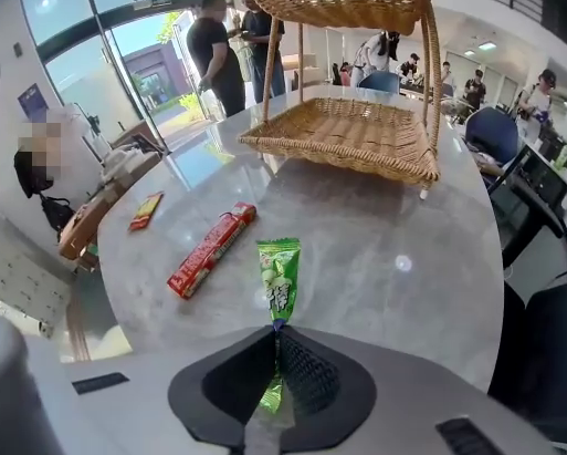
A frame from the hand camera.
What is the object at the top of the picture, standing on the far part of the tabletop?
A two-tier wicker basket
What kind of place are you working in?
A bright indoor room with large windows
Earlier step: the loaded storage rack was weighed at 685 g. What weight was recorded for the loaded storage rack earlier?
The loaded storage rack was recorded at 685 g.
Give an estimate of the distance between the point at column 205, row 224 and the table at column 417, row 280.
9.1 inches
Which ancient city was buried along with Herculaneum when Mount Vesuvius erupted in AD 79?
Pompeii was buried along with Herculaneum in that eruption.
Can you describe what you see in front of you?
My gripper is holding a small green packet over a grey, glossy tabletop. A long red package, a smaller red and yellow packet and a two-tier wicker basket are also on the table. Several people are in the bright room behind it, with large windows on the left.
Give the depth of the table at column 417, row 280 relative to the camera.
4.7 inches
